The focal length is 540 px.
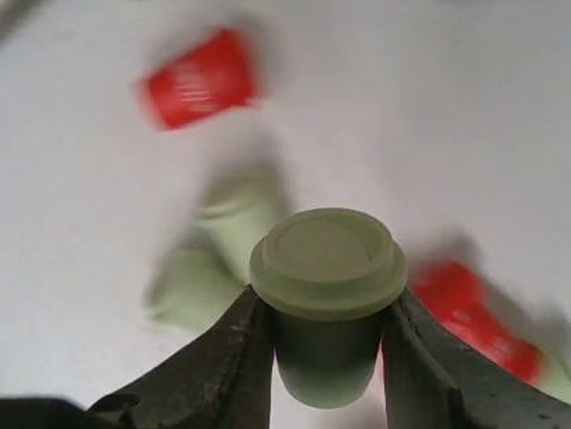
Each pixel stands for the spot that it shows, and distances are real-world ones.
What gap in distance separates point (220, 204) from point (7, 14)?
0.372 feet

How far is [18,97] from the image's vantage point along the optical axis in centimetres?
22.4

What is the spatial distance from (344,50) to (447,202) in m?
0.086

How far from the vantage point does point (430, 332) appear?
10.6 centimetres

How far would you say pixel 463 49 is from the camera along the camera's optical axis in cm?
24.6

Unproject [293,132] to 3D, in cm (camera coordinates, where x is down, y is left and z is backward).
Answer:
(-3.7, -0.4, -24.2)

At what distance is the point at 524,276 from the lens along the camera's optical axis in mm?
270

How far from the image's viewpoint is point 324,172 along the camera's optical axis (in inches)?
9.73

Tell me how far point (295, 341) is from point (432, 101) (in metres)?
0.163

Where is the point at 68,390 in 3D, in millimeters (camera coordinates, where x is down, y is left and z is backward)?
(81, 99, -249)

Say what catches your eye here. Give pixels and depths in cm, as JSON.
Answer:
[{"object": "desk", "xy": [35, 240], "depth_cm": 23.5}, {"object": "pale green coffee capsule", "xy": [328, 274], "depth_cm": 11.8}]

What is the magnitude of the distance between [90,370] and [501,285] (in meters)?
0.202

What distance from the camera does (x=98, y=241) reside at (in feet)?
0.784

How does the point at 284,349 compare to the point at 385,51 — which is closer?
the point at 284,349

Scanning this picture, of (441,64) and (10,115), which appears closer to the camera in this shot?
(10,115)

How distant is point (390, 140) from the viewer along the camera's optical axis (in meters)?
0.249

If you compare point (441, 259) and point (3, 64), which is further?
point (441, 259)

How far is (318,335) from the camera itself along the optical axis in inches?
4.66
